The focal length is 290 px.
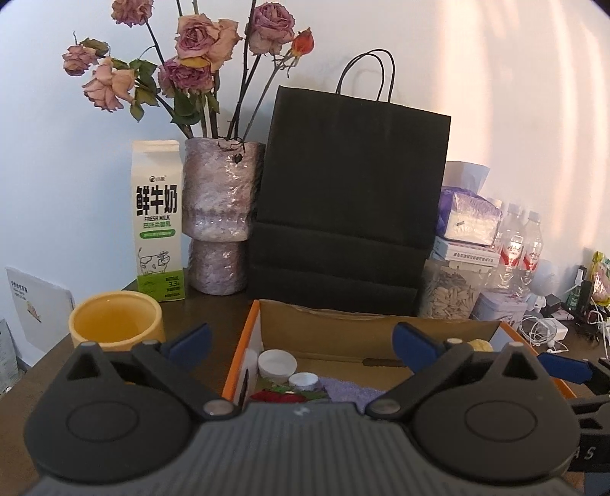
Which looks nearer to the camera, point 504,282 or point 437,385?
point 437,385

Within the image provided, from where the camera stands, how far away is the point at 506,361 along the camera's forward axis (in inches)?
2.75

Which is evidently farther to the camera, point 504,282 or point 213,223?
point 504,282

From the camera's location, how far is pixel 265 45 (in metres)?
0.268

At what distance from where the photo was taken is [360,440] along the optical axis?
1.88 inches

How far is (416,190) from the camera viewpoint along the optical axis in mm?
369

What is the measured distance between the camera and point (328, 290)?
424 mm

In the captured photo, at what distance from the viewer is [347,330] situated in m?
0.313

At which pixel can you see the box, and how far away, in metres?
(243, 336), 0.235 metres

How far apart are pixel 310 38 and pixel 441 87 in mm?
328

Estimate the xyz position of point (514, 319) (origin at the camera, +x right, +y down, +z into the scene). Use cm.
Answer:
(38.8, 11.9, 40.5)

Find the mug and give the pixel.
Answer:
(114, 321)

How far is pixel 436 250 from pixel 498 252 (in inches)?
8.05

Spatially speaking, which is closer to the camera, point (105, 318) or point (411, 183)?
point (105, 318)

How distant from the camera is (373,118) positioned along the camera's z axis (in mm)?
353

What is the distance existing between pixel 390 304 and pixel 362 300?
0.045 meters

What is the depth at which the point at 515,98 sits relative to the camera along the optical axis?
0.405 metres

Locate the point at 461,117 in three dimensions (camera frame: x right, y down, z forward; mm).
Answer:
(301, -260, 434)

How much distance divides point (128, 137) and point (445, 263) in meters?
0.636

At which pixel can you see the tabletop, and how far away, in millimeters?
[213, 316], 385 millimeters
